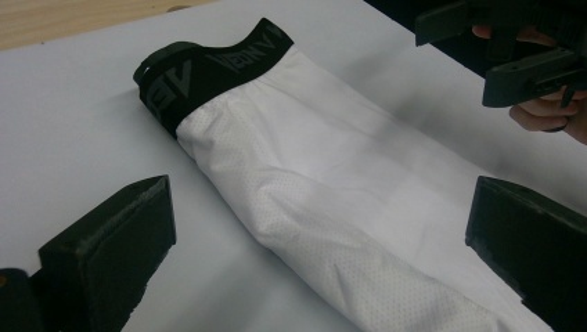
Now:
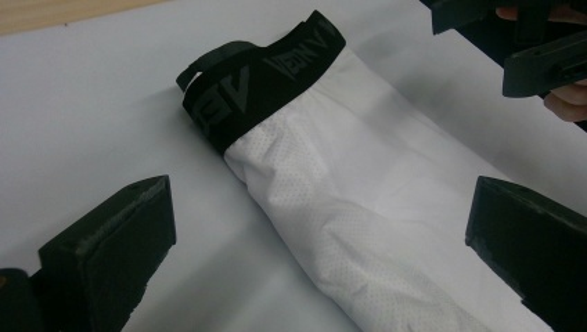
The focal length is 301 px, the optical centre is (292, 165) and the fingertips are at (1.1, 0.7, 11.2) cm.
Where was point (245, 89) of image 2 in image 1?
[188, 78]
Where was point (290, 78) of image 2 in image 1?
[232, 70]
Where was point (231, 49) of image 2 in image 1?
[176, 47]
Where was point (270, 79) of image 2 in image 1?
[212, 71]
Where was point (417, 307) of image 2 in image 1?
[344, 250]
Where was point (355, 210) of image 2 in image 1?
[294, 177]
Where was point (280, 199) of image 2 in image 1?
[220, 166]
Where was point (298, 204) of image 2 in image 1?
[235, 169]
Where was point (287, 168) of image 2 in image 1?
[226, 140]
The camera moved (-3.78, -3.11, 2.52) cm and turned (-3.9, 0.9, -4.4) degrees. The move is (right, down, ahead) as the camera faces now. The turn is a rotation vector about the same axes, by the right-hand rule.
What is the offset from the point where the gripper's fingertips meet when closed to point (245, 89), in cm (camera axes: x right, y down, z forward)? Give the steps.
Same point in image 1: (188, 78)
Lens distortion: small
Without the rotation = (188, 78) rotated by (3.9, -0.9, 4.4) degrees = (188, 47)
Disparity in x = 188 - 245 = -57 px
Pixels from centre = 188 - 292 = -104 px
Depth = (focal length · move right - pixels from centre · move ahead) / disparity = (301 · (-3.78) - (-104) · 2.52) / (-57) = (-1137.78 - (-262.08)) / (-57) = -875.7 / (-57) = 15.4 cm
Right of the camera = (x - centre x) · depth / focal length = (245 - 292) · 15.4 / 301 = -2.4 cm
Down from the camera = (y - centre y) · depth / focal length = (89 - 165) · 15.4 / 301 = -3.9 cm
Offset = (right, down, depth) - fingertips = (-2.4, -3.9, 15.4) - (1.1, 0.7, 11.2) = (-3.5, -4.6, 4.2) cm
Between the fingers? no
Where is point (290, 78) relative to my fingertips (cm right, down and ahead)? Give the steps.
Same point in image 1: (232, 70)
Lens distortion: small
Without the rotation = (232, 70) rotated by (3.9, -0.9, 4.4) degrees = (234, 42)
Disparity in x = 234 - 290 = -56 px
Pixels from centre = 234 - 292 = -58 px
Depth = (focal length · move right - pixels from centre · move ahead) / disparity = (301 · (-3.78) - (-58) · 2.52) / (-56) = (-1137.78 - (-146.16)) / (-56) = -991.62 / (-56) = 17.7 cm
Right of the camera = (x - centre x) · depth / focal length = (290 - 292) · 17.7 / 301 = -0.1 cm
Down from the camera = (y - centre y) · depth / focal length = (78 - 165) · 17.7 / 301 = -5.1 cm
Offset = (right, down, depth) - fingertips = (-0.1, -5.1, 17.7) - (1.1, 0.7, 11.2) = (-1.2, -5.8, 6.5) cm
Between the fingers? no
